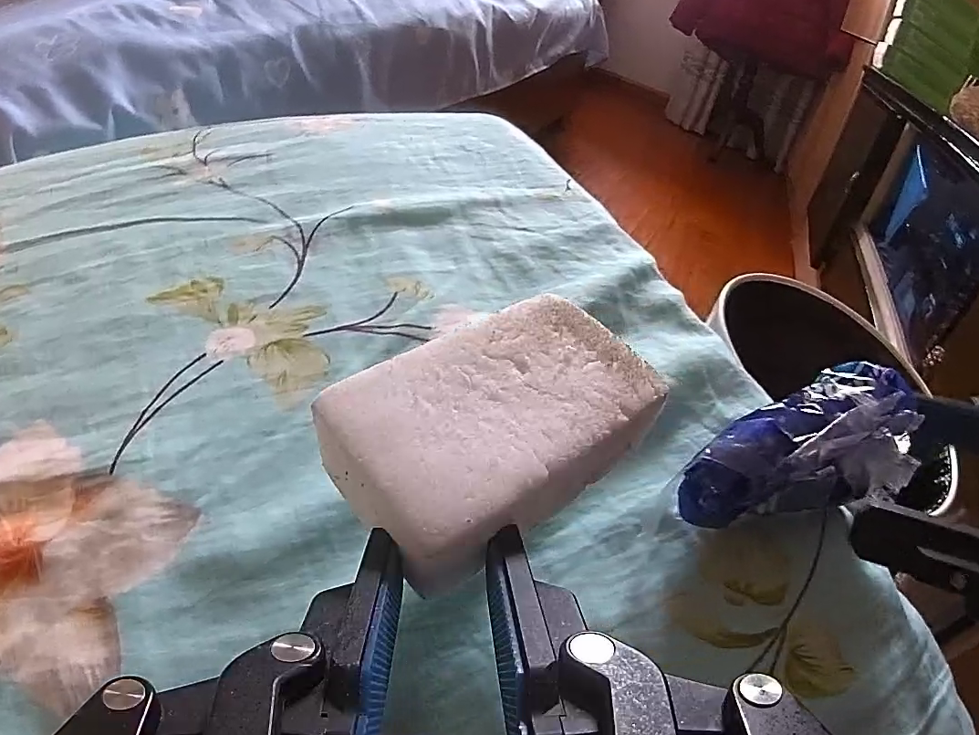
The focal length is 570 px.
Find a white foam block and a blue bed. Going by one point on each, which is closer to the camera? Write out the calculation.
White foam block: at (484, 432), depth ≈ 11.9 cm
Blue bed: at (247, 39), depth ≈ 46.7 cm
Depths: 11.9 < 46.7
Answer: white foam block
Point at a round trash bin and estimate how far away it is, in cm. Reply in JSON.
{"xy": [767, 322], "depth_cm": 34.4}
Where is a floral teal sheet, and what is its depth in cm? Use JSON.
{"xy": [101, 313], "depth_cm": 20.1}
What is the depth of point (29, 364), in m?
0.178
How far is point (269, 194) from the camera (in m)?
0.270
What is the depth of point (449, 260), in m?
0.248
